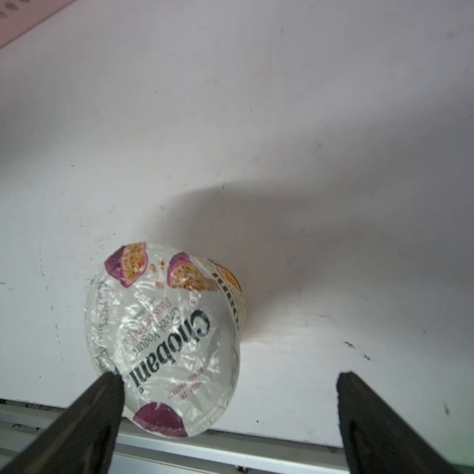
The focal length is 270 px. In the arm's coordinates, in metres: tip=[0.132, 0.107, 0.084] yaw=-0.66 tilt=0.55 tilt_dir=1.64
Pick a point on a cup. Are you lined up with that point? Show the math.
Cup: at (166, 340)
Going straight down, the gripper lands at: (271, 313)
Error right in the image ≈ -0.042 m
Error up in the image ≈ -0.001 m
Image right, in the arm's axes = (cos(yaw), sin(yaw)) = (cos(-0.66), sin(-0.66)) = (0.790, -0.613)
Image up, in the arm's axes = (-sin(yaw), cos(yaw)) = (0.613, 0.790)
Move = error right × image right + error up × image up = -0.042 × (0.790, -0.613) + (-0.001) × (0.613, 0.790) = (-0.034, 0.025) m
New position = tip + move = (0.132, 0.107) + (-0.034, 0.025) = (0.098, 0.132) m
Length of the move = √((-0.034)² + 0.025²) = 0.042 m
Lined up (within 0.02 m)? 0.042 ≥ 0.02, so no
